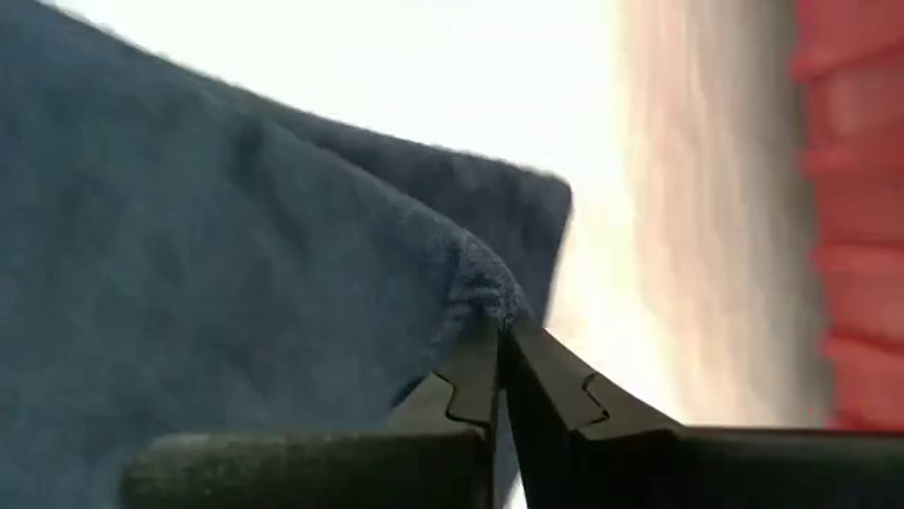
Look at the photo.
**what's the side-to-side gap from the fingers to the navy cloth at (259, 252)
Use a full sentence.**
Measured sideways from the fingers, the position of the navy cloth at (259, 252) is 6.9 cm left.

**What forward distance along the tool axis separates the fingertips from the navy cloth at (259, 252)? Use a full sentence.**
Along the gripper's pointing direction, the navy cloth at (259, 252) lies ahead of the fingertips by 3.3 cm.

